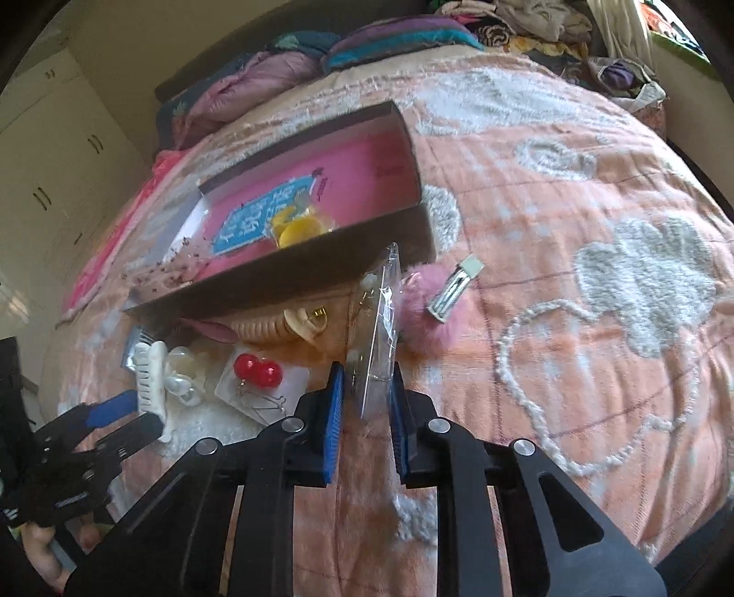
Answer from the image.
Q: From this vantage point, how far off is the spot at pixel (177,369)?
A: 15.1 centimeters.
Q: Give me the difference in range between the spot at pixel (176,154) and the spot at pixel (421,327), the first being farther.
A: 73.9 centimeters.
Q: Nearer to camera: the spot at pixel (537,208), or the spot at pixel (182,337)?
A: The spot at pixel (537,208).
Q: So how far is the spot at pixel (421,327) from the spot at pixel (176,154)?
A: 125.1 centimeters.
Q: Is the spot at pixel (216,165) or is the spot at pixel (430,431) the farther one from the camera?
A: The spot at pixel (216,165).
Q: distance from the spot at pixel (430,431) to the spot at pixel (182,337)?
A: 19.9 centimeters.
